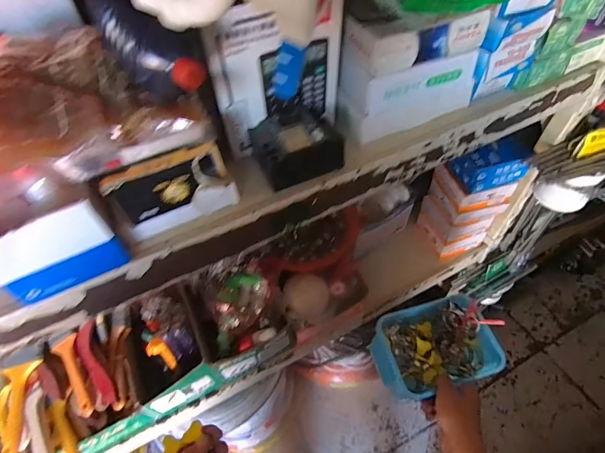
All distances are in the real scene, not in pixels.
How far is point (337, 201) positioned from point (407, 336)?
287 mm

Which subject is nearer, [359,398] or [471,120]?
[471,120]

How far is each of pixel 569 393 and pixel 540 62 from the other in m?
1.445

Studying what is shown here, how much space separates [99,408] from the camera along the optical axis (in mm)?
525

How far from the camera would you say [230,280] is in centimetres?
59.3

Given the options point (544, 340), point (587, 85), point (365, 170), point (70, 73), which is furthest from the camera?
point (544, 340)

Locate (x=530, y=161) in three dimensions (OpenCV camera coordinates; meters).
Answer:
(0.357, -0.102, 0.556)

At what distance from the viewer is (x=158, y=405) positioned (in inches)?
22.17

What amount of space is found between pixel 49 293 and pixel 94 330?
0.329 meters

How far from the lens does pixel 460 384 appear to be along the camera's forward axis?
51.1cm

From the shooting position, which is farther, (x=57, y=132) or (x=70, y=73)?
(x=70, y=73)

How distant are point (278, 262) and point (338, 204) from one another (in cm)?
26.2

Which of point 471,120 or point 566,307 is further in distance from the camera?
point 566,307

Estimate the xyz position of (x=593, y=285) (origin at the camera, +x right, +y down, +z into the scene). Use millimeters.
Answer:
(1338, 272, 1630)

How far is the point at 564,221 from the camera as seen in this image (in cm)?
113.1

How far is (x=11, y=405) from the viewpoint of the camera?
517 millimetres

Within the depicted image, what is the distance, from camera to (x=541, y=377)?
4.512ft

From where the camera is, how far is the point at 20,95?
0.230 metres

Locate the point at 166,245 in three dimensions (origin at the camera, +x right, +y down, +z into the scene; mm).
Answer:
(-120, 17, 313)

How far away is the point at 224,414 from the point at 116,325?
1.129 ft

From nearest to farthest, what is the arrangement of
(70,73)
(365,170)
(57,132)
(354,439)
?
(57,132), (70,73), (365,170), (354,439)

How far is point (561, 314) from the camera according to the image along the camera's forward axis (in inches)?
61.60

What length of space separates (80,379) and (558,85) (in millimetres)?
771
